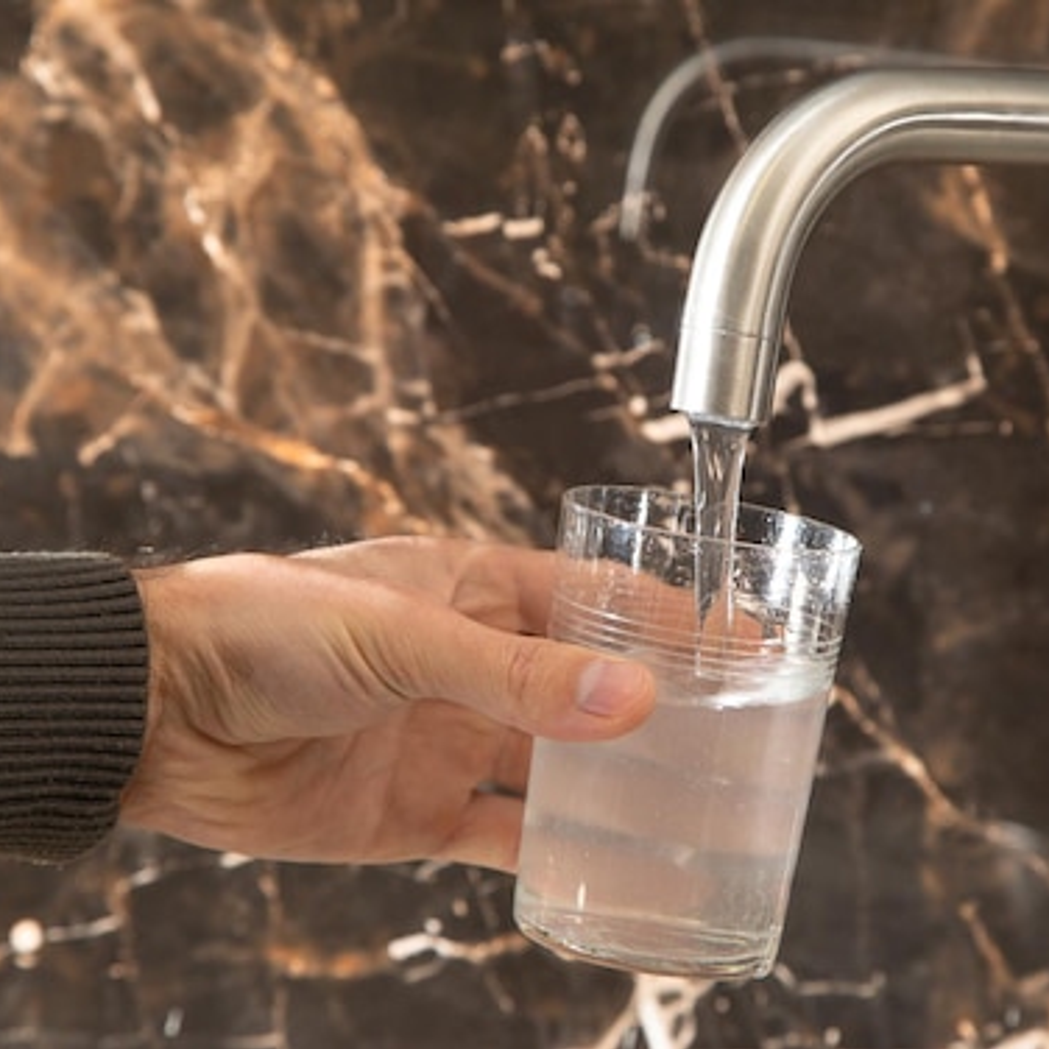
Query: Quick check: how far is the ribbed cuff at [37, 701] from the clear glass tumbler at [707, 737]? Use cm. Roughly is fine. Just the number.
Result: 18
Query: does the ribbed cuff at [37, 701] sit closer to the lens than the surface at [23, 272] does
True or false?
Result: true
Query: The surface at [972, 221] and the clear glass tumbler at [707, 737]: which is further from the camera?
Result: surface at [972, 221]
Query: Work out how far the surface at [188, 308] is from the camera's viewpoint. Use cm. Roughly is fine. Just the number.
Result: 107
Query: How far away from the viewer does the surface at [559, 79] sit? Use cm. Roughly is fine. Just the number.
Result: 108
